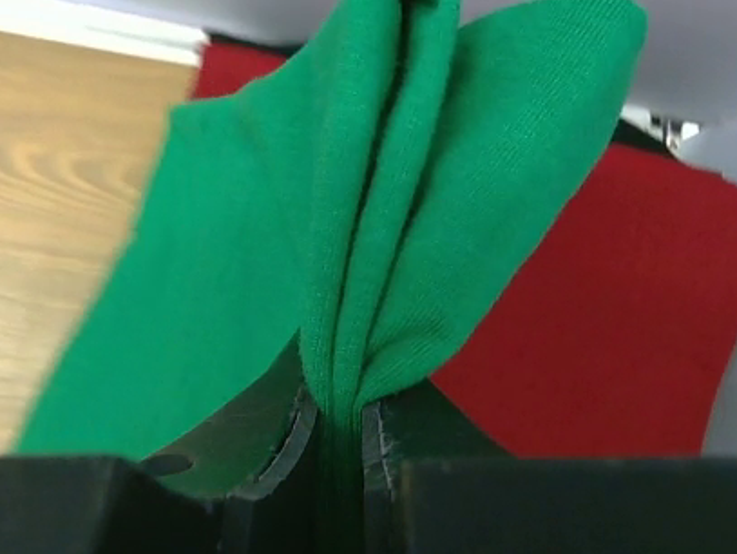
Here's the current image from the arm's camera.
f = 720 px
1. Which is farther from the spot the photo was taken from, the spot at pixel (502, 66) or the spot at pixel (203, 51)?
The spot at pixel (203, 51)
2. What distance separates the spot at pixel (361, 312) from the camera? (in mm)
100 millimetres
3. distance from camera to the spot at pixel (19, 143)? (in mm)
334 millimetres
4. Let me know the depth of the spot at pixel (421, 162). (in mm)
102 millimetres
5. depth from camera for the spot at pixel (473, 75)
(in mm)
110 millimetres
